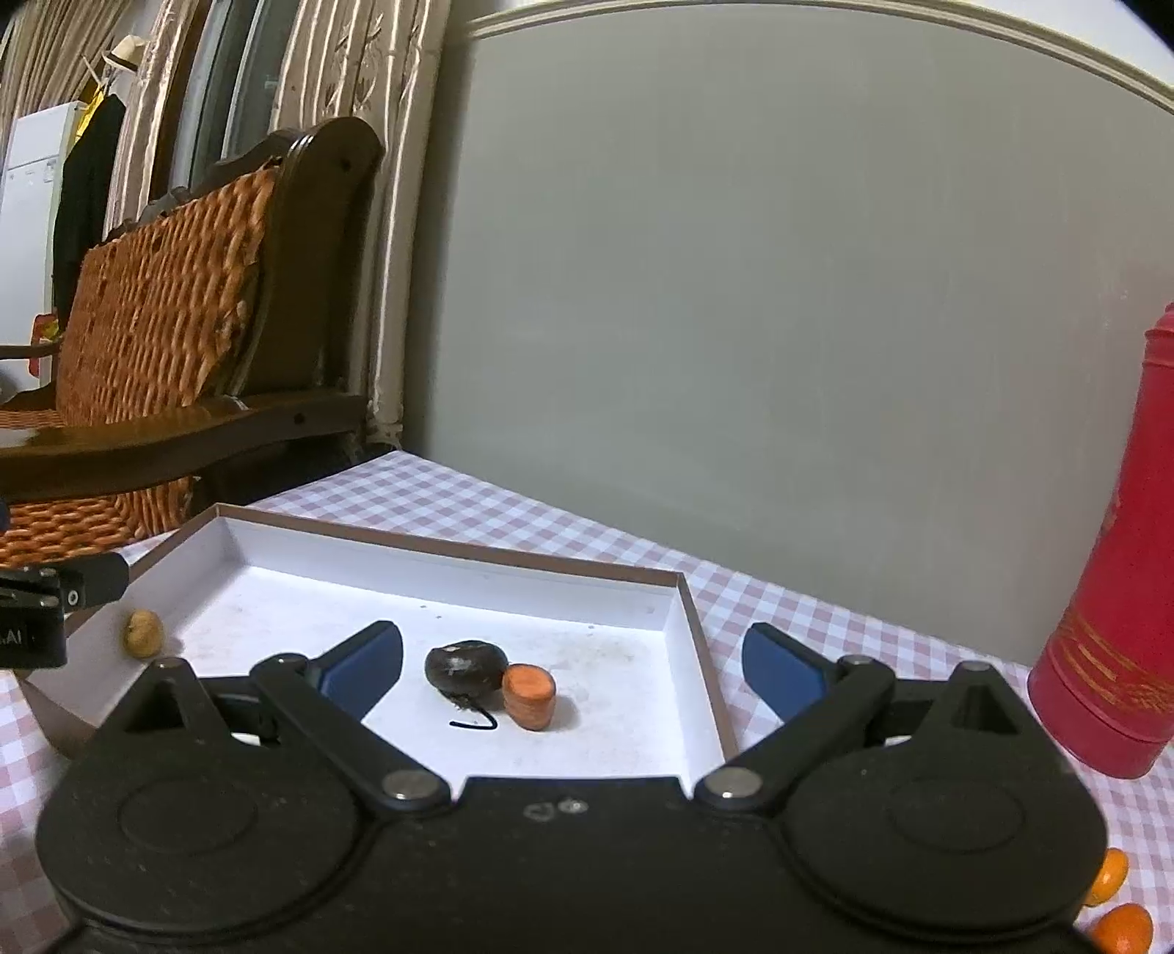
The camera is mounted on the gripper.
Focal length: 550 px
The orange carrot stub at pixel (x=527, y=687) is how far from the camera in m?
Answer:
~0.253 m.
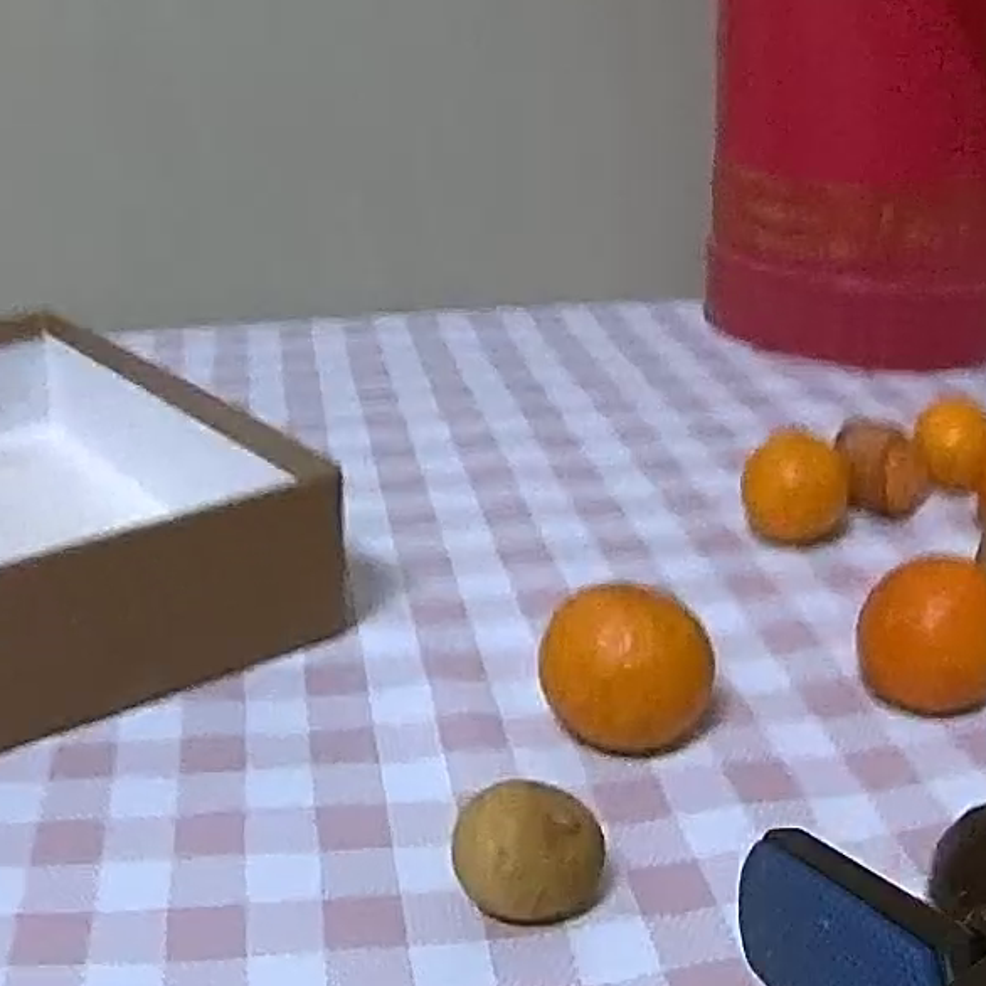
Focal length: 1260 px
The small round tan fruit at pixel (x=525, y=848) is how far from the camera in m?
Answer:
~0.218 m.
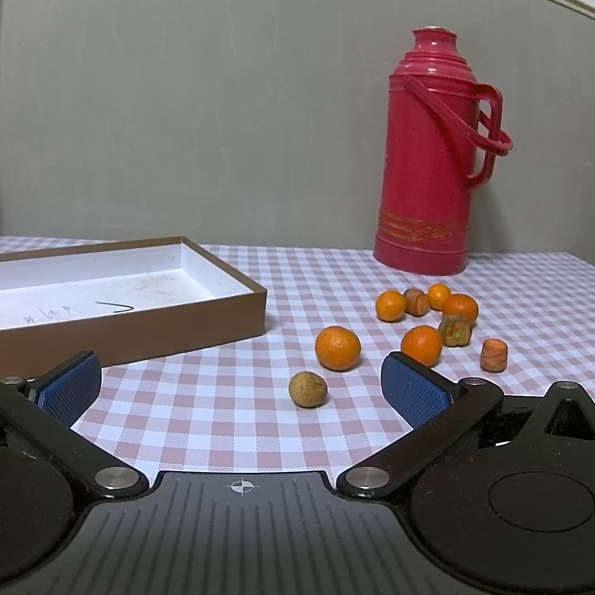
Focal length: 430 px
The red flask at pixel (x=434, y=93) is how far from the camera in m?
Answer:
~0.519 m.
